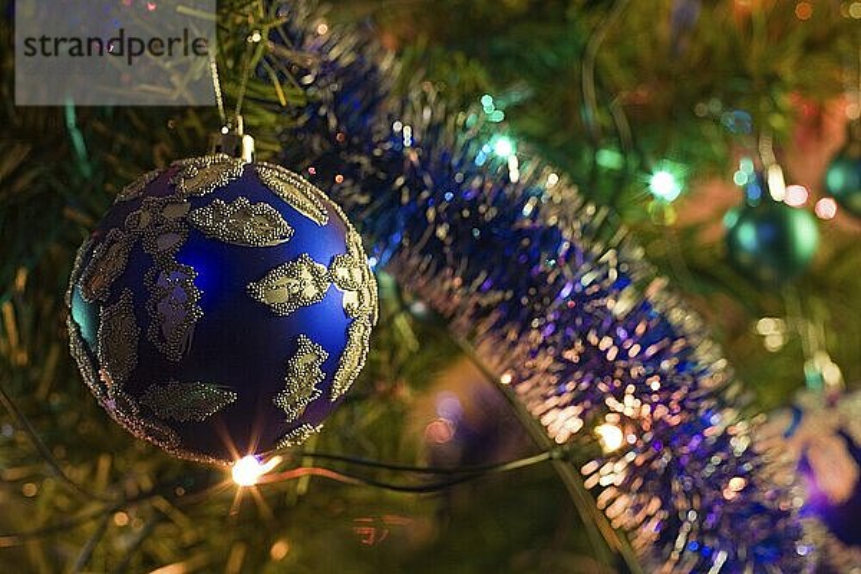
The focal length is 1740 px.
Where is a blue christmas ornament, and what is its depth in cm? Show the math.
Pixel: (220, 307)
Edges: (88, 382), (358, 236)
Apparent size = sqrt((358 - 88)^2 + (382 - 236)^2) = 307 px
Physical size ≈ 8.8 cm
Distance from the camera = focal length * physical size / apparent size = 1740 * 8.8 / 307 = 49.9 cm
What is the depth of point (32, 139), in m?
0.619
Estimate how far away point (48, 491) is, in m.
0.692
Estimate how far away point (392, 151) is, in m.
0.597
